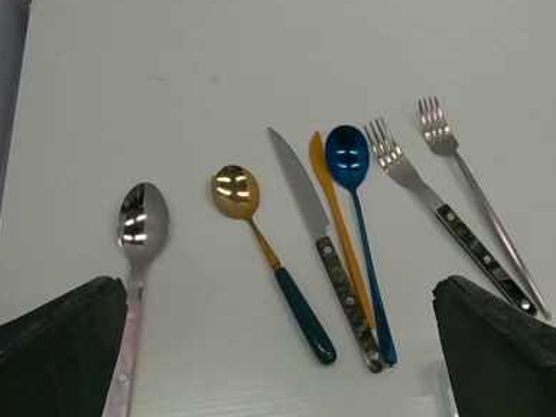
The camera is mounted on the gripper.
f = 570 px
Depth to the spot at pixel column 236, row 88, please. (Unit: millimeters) 542
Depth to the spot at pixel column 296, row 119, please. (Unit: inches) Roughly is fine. 21
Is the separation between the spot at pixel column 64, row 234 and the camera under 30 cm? no
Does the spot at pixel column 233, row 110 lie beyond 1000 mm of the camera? no
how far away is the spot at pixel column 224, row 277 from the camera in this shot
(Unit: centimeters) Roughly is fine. 45
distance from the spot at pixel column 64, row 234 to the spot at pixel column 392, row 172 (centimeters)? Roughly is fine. 28
